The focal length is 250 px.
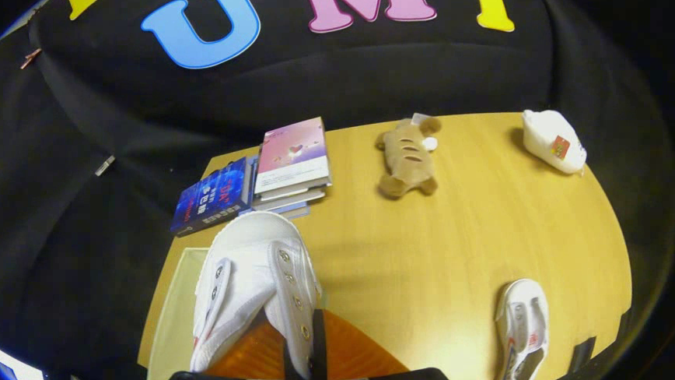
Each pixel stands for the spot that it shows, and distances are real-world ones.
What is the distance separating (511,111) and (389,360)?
97.1cm

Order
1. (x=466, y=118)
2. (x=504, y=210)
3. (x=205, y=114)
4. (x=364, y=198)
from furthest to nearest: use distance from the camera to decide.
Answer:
(x=205, y=114) → (x=466, y=118) → (x=364, y=198) → (x=504, y=210)

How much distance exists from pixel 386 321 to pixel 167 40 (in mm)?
928

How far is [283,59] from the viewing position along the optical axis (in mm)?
603

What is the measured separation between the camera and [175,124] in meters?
0.75

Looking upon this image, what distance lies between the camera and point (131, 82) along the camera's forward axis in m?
0.56

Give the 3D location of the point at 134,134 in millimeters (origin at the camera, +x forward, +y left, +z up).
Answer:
(728, 759, 269)

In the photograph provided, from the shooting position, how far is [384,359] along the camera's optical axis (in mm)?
79

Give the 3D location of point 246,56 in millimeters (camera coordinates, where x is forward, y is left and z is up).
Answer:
(581, 233, 429)

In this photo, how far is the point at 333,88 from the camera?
689 mm

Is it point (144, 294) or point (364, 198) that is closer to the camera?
point (364, 198)

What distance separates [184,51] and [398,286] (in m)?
0.84

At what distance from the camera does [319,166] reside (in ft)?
1.66

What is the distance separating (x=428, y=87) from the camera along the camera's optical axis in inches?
26.64

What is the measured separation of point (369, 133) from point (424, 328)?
562mm

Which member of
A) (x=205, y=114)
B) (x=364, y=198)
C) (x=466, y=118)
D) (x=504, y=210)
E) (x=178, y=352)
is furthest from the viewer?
(x=205, y=114)

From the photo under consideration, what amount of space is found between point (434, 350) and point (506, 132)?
24.46 inches

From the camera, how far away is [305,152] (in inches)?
21.75

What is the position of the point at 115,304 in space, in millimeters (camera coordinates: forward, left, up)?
(556, 785, -452)

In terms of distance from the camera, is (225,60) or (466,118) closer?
(225,60)

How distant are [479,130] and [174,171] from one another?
43.80 inches

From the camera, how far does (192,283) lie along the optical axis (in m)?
0.33
